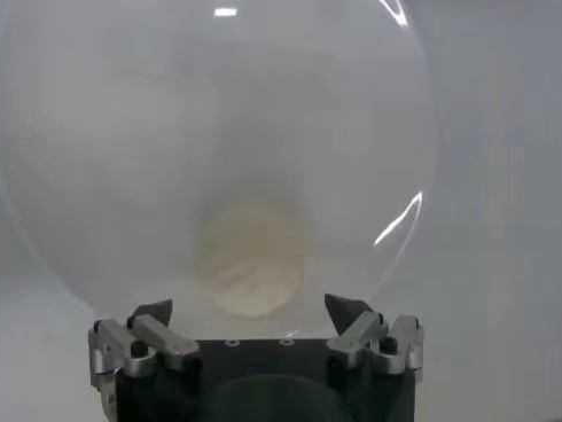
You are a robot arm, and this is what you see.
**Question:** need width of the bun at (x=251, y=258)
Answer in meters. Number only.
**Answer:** 0.082

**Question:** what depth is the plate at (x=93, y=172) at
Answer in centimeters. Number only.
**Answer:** 25.1

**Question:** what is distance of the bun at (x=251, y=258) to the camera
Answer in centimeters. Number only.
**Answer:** 28.4

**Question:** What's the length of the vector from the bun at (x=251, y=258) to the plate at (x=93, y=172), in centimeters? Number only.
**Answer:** 12.7

